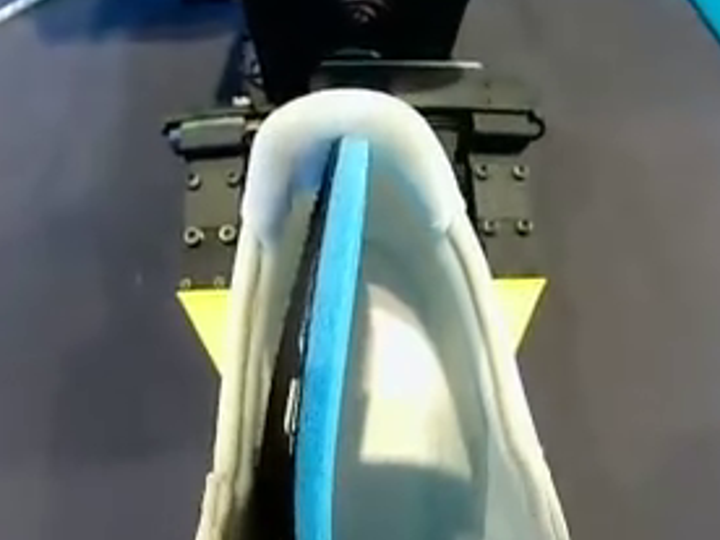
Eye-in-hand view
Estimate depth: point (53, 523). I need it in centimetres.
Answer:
18.9
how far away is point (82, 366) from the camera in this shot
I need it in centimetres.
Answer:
21.5
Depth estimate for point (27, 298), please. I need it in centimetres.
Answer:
23.0
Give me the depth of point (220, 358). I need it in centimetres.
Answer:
16.7
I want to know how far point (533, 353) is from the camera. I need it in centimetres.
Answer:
21.1
